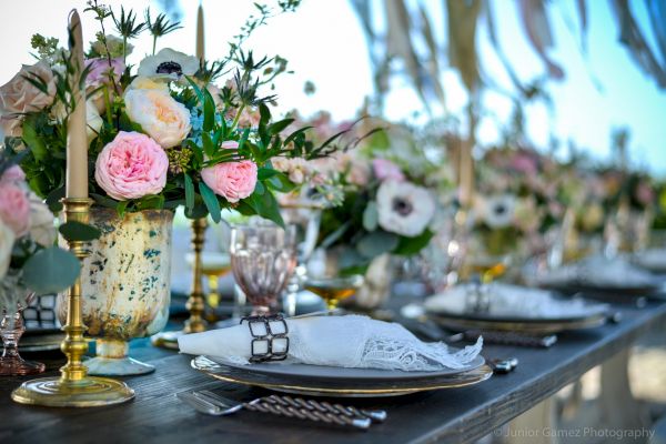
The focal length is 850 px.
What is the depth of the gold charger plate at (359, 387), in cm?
91.2
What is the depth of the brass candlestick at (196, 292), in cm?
144.7
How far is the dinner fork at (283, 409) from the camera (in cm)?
84.5
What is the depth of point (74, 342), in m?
0.883
